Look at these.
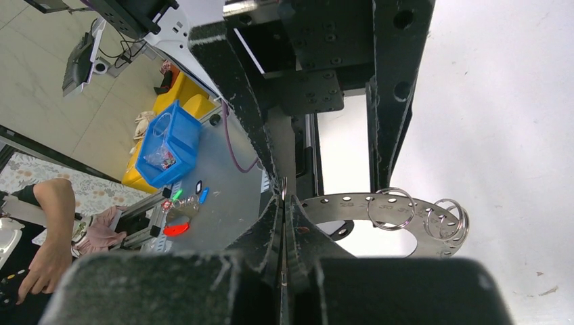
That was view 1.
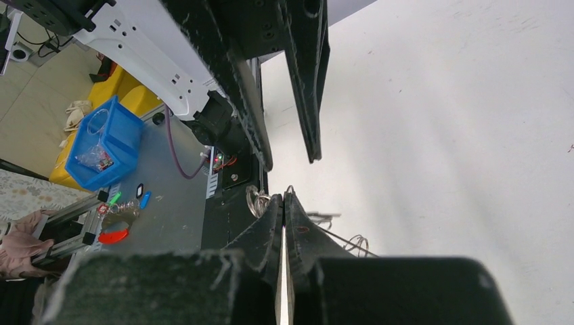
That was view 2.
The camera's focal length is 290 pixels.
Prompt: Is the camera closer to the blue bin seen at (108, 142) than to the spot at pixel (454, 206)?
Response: nope

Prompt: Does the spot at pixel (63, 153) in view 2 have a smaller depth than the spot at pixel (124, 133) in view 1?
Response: yep

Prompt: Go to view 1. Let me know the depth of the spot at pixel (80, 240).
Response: 35.8 in

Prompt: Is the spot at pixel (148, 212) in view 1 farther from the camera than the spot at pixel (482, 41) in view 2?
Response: yep

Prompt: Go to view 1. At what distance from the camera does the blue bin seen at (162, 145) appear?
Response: 34.9 in

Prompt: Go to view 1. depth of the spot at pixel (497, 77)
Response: 16.5 in

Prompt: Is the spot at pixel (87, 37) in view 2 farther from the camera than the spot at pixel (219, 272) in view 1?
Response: yep

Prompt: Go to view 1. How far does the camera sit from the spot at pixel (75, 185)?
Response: 88.1 in

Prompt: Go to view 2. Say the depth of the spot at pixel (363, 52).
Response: 23.4 in

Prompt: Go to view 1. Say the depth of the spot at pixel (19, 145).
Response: 80.7 in

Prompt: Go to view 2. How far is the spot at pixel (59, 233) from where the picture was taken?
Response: 33.7 in

